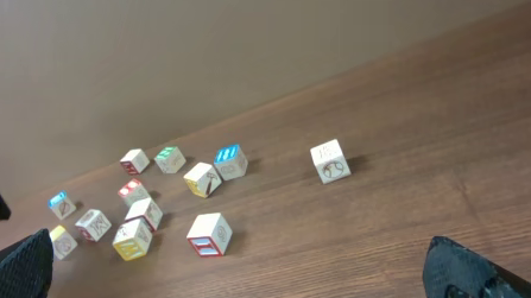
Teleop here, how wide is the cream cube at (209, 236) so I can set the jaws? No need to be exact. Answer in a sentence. The real-world width of the cream cube at (209, 236) is close to 40 millimetres.
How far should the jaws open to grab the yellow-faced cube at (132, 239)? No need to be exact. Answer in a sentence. For the yellow-faced cube at (132, 239), the width is 41 millimetres.
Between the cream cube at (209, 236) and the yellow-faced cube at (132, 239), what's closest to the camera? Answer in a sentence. Weighing the cream cube at (209, 236) against the yellow-faced cube at (132, 239) for camera distance, the nearer is the cream cube.
